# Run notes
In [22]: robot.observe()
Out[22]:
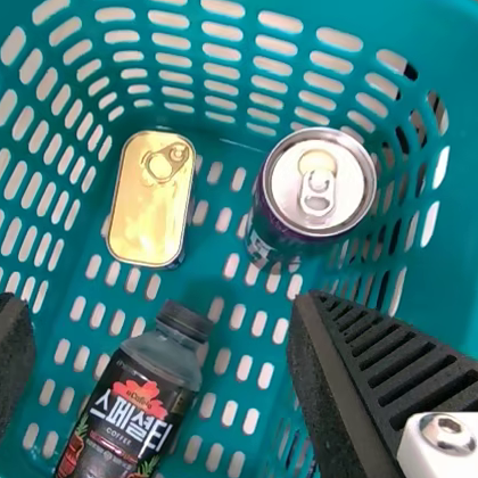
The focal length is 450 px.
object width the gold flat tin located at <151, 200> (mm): 56
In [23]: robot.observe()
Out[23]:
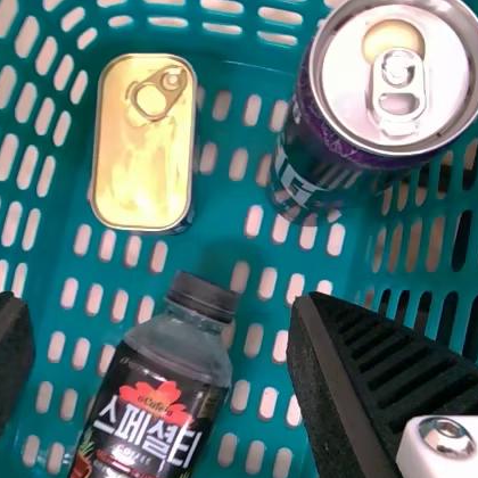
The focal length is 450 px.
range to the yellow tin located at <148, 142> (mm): 248
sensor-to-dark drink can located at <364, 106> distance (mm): 140
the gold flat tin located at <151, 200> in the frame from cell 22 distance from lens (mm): 326
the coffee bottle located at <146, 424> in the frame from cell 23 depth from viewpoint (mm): 221
